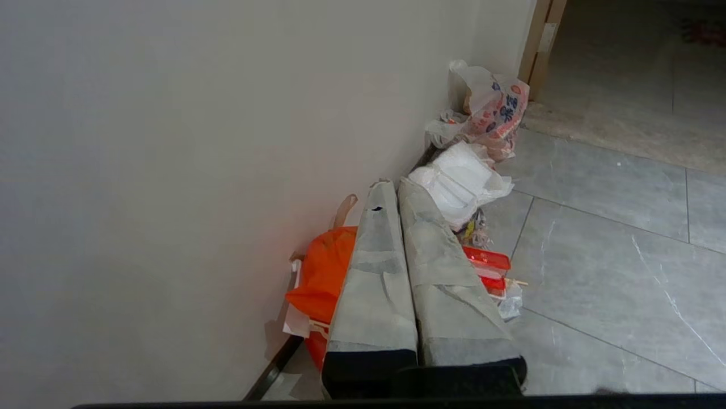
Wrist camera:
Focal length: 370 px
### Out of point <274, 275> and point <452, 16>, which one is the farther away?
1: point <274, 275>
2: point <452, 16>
2

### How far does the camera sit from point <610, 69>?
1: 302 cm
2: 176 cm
2

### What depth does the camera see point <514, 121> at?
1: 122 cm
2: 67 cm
1

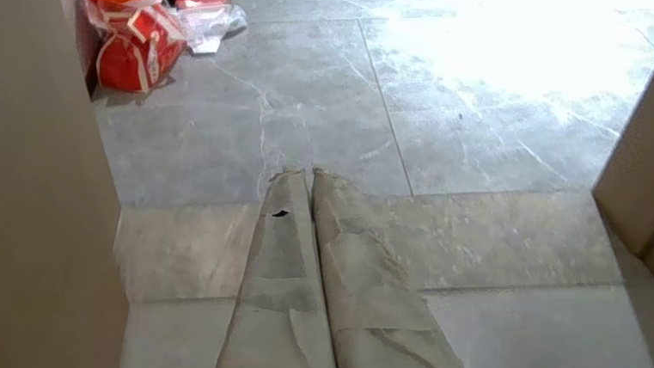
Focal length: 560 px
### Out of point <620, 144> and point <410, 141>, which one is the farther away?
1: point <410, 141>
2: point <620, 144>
1

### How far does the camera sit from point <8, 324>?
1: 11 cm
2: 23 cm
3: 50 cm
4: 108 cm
3

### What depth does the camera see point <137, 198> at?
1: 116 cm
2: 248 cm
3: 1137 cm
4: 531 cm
1

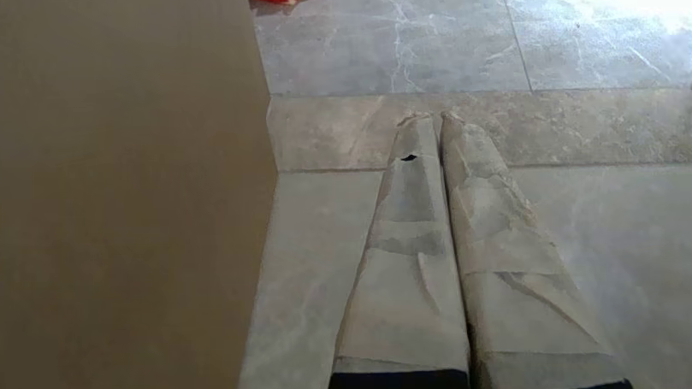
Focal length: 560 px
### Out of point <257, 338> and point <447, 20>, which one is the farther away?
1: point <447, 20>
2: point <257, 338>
1

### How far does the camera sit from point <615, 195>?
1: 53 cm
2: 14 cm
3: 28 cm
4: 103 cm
4

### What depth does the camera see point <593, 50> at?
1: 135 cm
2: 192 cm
1

